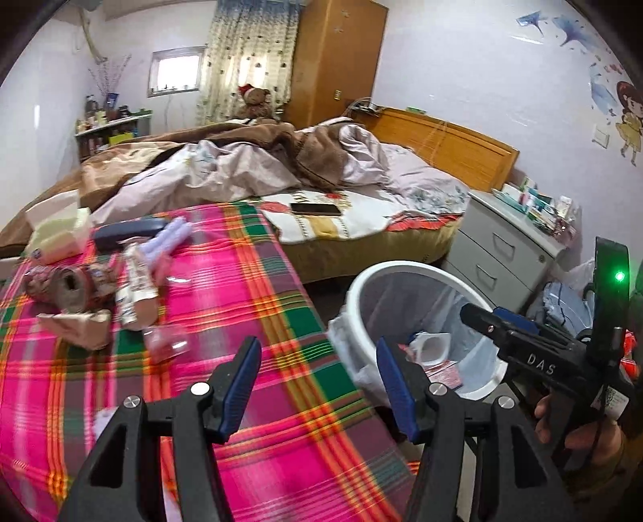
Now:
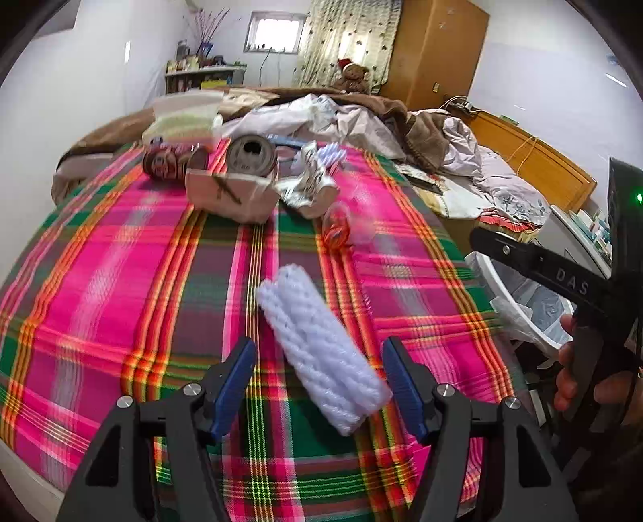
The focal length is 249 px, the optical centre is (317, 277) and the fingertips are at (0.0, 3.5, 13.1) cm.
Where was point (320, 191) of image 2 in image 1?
[136, 307]
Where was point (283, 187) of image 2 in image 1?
[122, 295]
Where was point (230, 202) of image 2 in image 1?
[73, 336]
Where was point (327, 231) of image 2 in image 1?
[150, 348]
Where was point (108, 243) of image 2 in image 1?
[17, 379]
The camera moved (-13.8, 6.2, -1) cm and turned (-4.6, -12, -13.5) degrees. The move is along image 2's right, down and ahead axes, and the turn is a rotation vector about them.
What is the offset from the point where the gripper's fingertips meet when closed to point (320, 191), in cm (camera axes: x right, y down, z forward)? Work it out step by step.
In image 1: (136, 307)
Lens distortion: too large to triangulate
Estimated depth ≈ 23.7 cm
Right of the camera ≈ 0.3 cm
Down from the camera ≈ -8.6 cm
From the fingertips = (right, down, depth) - fingertips = (0.3, -8.6, 23.7) - (0.0, 3.5, 13.1) = (0.3, -12.1, 10.6) cm
Would the fingertips close on that exact spot? no
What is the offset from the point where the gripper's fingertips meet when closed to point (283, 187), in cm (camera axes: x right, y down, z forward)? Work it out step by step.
In image 1: (122, 295)
Lens distortion: too large to triangulate
Estimated depth ≈ 28.4 cm
Right of the camera ≈ -4.1 cm
Down from the camera ≈ -10.9 cm
From the fingertips = (right, down, depth) - fingertips = (-4.1, -10.9, 28.4) - (0.0, 3.5, 13.1) = (-4.1, -14.4, 15.3) cm
Would the fingertips close on that exact spot? no
